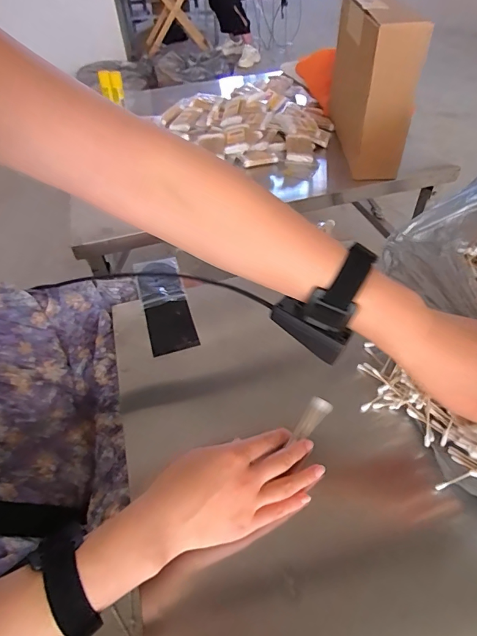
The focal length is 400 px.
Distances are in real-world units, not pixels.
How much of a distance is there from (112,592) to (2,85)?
0.32 meters

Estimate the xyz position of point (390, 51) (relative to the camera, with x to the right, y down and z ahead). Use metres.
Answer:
(0.249, -0.438, 0.655)

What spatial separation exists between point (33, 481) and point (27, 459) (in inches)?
1.15

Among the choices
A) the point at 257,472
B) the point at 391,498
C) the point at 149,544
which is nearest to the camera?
the point at 149,544

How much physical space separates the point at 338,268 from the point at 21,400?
40.3cm

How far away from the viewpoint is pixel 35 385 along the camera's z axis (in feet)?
1.60

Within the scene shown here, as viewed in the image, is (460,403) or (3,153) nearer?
(3,153)

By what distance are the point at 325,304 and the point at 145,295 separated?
0.34 m

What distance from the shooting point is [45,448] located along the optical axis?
50.6 centimetres

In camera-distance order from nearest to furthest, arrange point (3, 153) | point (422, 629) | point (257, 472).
point (3, 153)
point (257, 472)
point (422, 629)

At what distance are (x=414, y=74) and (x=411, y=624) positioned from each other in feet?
2.51

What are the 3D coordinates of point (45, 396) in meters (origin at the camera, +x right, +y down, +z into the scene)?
(-0.236, 0.096, 0.489)

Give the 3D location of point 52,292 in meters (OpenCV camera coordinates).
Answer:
(-0.253, -0.035, 0.545)

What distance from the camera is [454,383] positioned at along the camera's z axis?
28.7 centimetres

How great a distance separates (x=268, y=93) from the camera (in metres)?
0.95

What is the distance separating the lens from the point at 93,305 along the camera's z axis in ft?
1.83

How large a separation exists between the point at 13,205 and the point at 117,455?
1.493 ft

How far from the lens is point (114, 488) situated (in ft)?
1.43

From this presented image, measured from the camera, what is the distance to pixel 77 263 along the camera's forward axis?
0.72 metres

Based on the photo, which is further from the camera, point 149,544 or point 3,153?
point 149,544

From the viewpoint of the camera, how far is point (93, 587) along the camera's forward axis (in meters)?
0.27

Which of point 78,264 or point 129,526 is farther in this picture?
point 78,264

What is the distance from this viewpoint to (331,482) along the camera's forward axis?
532 millimetres
